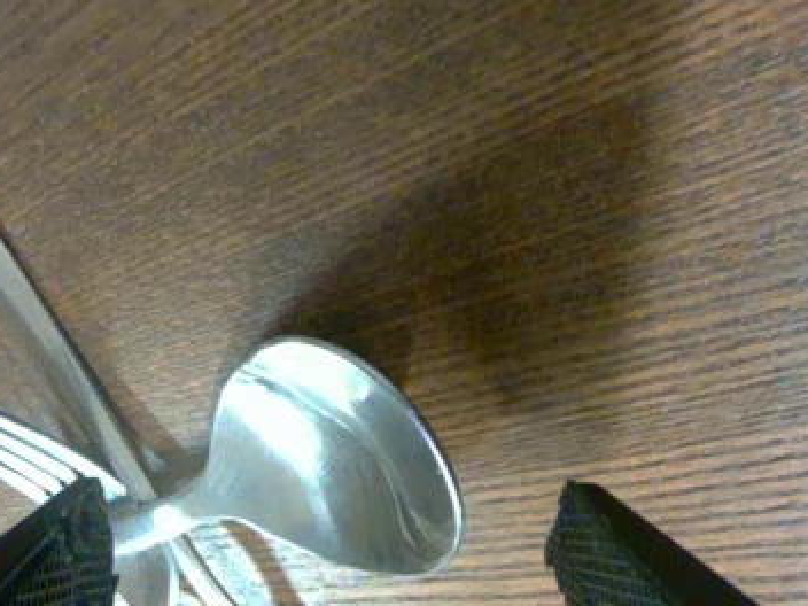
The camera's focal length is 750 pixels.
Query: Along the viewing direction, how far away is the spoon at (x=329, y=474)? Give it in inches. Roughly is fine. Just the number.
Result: 5
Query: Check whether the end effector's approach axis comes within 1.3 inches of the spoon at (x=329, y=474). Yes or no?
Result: yes
